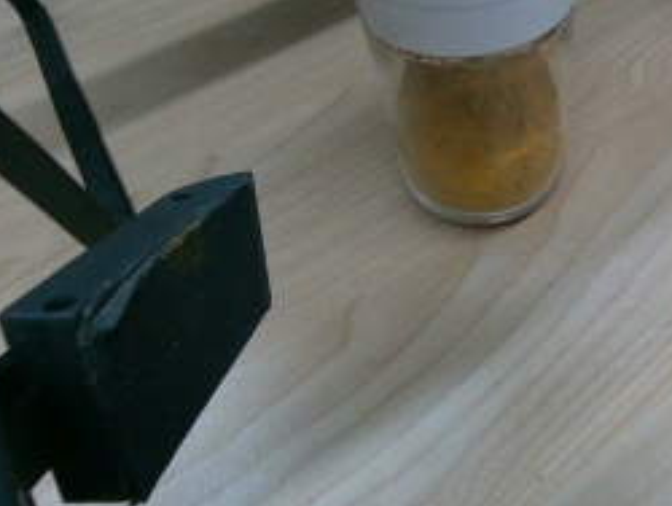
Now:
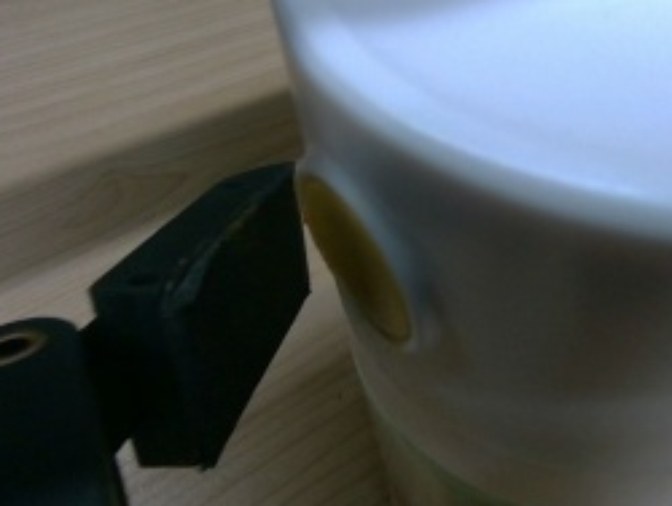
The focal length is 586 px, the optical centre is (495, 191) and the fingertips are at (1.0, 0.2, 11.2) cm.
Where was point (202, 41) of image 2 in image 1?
out of view
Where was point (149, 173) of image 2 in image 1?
[236, 38]
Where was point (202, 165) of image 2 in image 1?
[270, 31]
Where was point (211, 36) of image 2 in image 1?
out of view
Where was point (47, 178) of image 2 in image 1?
[171, 49]
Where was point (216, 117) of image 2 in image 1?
[275, 1]
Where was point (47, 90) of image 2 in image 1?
[157, 0]
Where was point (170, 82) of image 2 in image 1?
out of view
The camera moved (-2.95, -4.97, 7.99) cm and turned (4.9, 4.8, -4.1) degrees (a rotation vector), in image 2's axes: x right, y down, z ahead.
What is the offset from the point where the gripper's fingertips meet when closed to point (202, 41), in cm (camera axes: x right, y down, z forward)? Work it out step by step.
Same point in image 1: out of view, so can't triangulate
Estimated depth ≈ 22.3 cm
Right of the camera = (x − centre x) × depth / focal length = (202 − 495) × 22.3 / 586 = -11.2 cm
Down from the camera = (y − centre y) × depth / focal length = (41 − 191) × 22.3 / 586 = -5.7 cm
Offset = (right, down, depth) − fingertips = (-11.2, -5.7, 22.3) − (1.0, 0.2, 11.2) = (-12.2, -5.9, 11.1) cm
Between the fingers? no
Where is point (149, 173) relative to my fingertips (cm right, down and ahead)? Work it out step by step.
Same point in image 1: (236, 38)
Lens distortion: small
Corrected for the turn = (236, 38) rotated by (-4.9, -4.8, 4.1) degrees = (191, 65)
Disparity in y = 65 − 173 = -108 px
Pixels from centre = 65 − 191 = -126 px
Depth = (focal length × move down − pixels from centre × move ahead) / disparity = (586 × (-4.97) − (-126) × 7.99) / (-108) = (-2912.42 − (-1006.74)) / (-108) = -1905.68 / (-108) = 17.6 cm
Right of the camera = (x − centre x) × depth / focal length = (149 − 495) × 17.6 / 586 = -10.4 cm
Down from the camera = (y − centre y) × depth / focal length = (173 − 191) × 17.6 / 586 = -0.5 cm
Offset = (right, down, depth) − fingertips = (-10.4, -0.5, 17.6) − (1.0, 0.2, 11.2) = (-11.4, -0.7, 6.4) cm
Between the fingers? no
